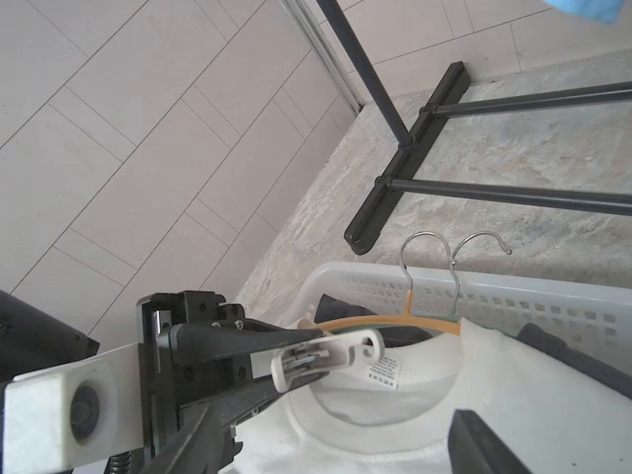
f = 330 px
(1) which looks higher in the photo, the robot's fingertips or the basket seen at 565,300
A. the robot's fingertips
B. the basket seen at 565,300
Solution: B
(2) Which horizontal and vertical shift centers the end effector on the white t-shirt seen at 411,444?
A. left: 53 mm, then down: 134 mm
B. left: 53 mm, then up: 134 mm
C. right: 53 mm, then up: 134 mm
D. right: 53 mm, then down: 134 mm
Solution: D
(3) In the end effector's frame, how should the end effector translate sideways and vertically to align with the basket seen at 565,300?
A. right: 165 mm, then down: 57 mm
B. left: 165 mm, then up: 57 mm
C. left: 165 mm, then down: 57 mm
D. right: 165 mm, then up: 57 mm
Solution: A
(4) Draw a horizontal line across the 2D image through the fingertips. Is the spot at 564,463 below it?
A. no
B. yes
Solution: B
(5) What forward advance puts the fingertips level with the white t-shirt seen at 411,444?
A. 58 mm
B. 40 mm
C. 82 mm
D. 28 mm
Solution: C
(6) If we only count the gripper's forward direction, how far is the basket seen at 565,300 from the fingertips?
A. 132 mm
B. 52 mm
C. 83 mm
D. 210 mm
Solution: A
